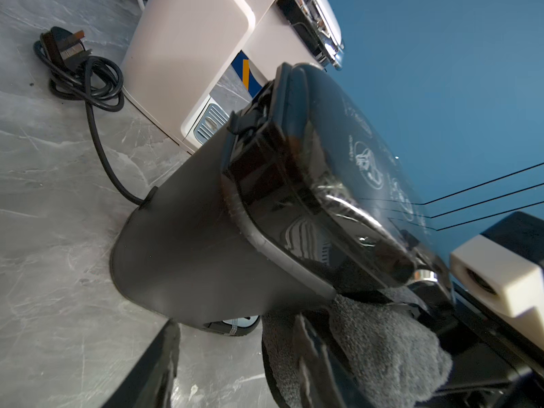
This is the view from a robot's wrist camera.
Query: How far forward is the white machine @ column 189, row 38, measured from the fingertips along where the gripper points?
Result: 24.2 cm
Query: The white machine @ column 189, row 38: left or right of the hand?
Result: Left
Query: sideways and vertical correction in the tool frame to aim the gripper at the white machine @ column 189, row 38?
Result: Left by 5.4 cm; up by 12.4 cm
